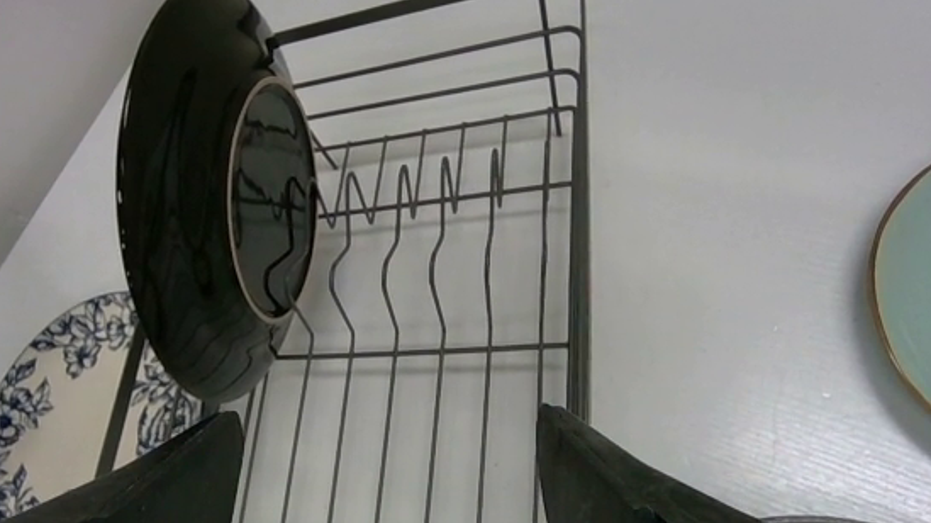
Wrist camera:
gripper tip distance to the pale teal plate @ column 911, row 248: 32.9 centimetres
the dark plate @ column 217, row 192 depth: 31.4 centimetres
sideways alignment to the dark plate @ column 217, row 192: 8.5 centimetres to the left
